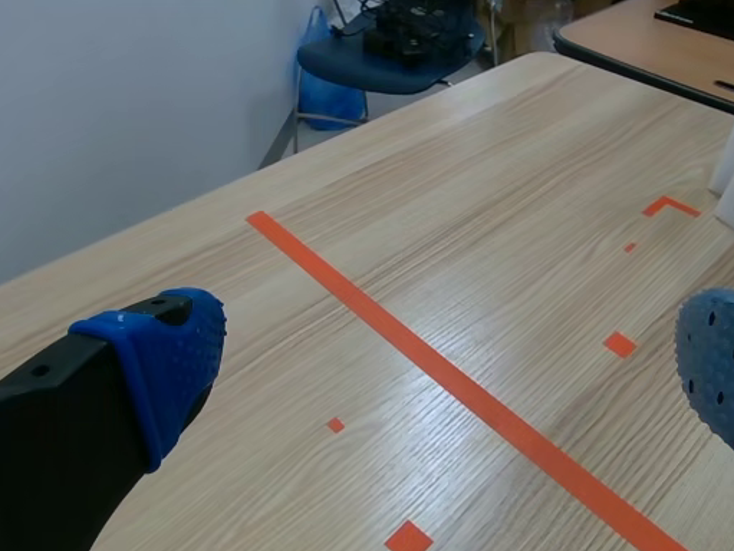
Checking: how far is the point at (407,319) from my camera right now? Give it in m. 0.437 m.
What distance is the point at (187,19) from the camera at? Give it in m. 1.256 m.
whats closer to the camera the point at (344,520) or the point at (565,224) The point at (344,520).
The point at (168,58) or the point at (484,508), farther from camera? The point at (168,58).
